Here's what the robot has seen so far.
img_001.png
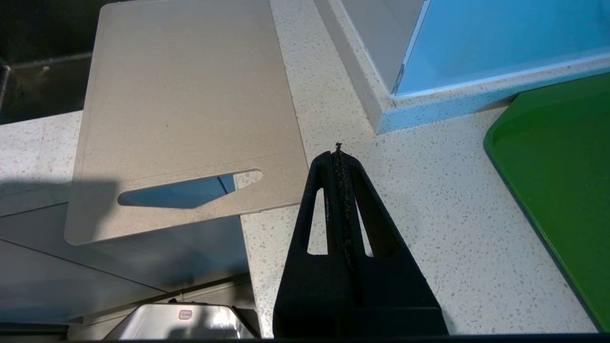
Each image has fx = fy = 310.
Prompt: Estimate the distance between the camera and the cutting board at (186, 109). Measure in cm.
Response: 37.4 cm

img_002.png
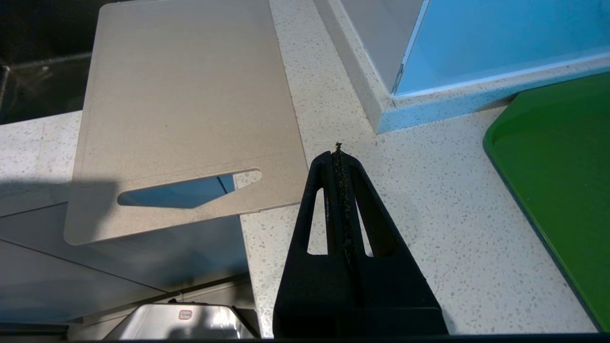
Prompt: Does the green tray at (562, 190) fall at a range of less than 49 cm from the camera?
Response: yes

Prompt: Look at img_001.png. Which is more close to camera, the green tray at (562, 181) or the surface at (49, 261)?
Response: the green tray at (562, 181)

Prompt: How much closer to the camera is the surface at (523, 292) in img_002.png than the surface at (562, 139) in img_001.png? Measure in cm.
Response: 7.4 cm

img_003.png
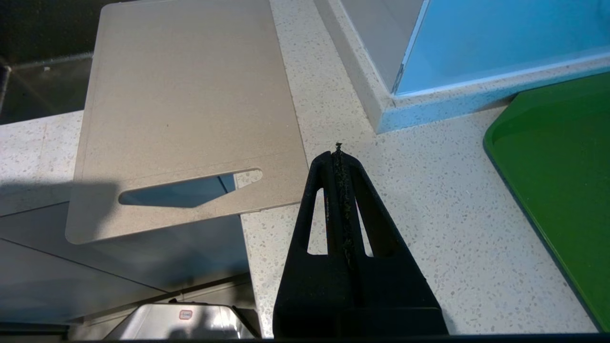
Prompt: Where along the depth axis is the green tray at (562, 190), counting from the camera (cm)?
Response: 32.7 cm

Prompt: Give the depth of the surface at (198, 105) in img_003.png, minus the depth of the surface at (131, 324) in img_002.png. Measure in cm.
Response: -49.1 cm

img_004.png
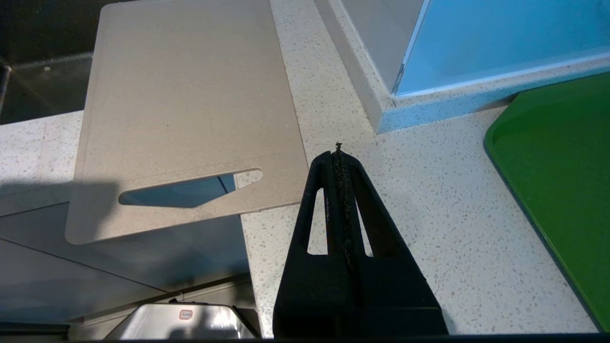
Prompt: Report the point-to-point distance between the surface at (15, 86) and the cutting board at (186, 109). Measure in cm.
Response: 59.9 cm

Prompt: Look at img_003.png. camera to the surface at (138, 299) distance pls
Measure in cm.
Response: 98.7 cm

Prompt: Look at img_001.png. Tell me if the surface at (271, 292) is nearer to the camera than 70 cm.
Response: yes

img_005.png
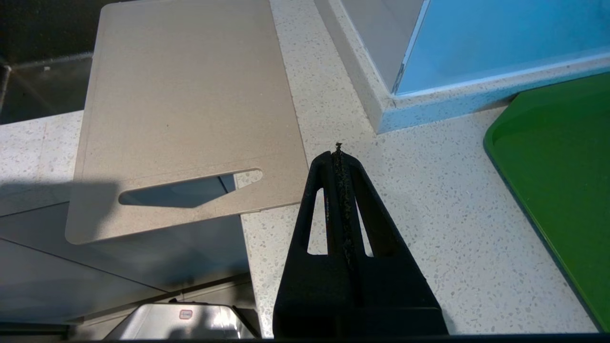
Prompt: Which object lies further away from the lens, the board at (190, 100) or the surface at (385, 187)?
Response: the board at (190, 100)

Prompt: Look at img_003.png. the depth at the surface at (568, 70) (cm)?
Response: 35.2 cm

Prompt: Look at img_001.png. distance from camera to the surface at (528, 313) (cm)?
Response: 27.3 cm

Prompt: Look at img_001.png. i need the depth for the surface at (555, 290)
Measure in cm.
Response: 28.2 cm

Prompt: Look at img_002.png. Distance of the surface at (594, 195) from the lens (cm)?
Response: 32.3 cm

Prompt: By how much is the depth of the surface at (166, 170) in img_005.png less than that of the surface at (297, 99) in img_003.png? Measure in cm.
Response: 5.1 cm

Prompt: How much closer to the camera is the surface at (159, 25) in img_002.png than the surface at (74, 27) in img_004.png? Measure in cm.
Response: 22.3 cm

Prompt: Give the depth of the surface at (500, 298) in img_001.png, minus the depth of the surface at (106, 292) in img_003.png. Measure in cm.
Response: -54.8 cm

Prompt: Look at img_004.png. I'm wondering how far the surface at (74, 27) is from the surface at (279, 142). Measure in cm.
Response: 64.0 cm

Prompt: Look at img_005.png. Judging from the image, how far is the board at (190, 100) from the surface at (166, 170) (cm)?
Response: 9.9 cm

